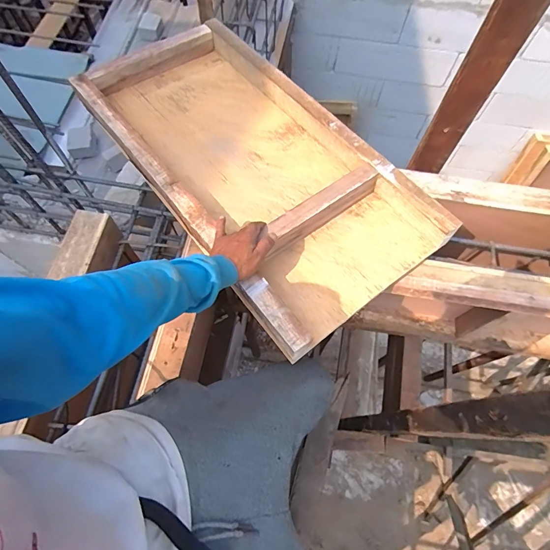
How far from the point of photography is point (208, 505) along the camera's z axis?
0.501 m

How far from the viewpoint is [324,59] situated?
1.913 metres

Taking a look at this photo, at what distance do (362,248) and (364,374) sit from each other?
57.74 inches

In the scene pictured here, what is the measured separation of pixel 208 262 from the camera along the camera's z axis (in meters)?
0.537

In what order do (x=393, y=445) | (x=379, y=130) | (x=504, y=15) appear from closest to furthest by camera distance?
(x=504, y=15) < (x=393, y=445) < (x=379, y=130)

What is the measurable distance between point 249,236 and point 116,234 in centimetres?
34.6

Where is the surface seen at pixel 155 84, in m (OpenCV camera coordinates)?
(-0.295, -0.471, 0.913)

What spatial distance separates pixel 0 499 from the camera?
26.9 centimetres

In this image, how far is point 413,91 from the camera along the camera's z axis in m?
1.994

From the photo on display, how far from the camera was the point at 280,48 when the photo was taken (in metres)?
1.585

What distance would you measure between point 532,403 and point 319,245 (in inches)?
17.17

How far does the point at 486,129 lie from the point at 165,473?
2.432 m

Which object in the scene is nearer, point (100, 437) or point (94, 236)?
point (100, 437)

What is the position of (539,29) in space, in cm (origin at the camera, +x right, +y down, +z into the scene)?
(119.0, -110.6, 166.0)

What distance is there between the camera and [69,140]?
7.899 feet

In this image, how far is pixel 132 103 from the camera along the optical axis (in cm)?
88.0

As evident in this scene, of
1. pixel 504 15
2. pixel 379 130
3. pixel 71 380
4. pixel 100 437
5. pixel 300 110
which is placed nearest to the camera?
pixel 71 380

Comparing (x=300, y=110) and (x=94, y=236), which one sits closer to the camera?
(x=94, y=236)

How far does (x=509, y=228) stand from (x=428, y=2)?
4.441ft

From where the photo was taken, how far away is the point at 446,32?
1.720 m

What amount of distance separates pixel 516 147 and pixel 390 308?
1.908 m

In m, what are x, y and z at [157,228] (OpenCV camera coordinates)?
(-0.260, -0.103, 0.817)

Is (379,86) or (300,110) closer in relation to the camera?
(300,110)
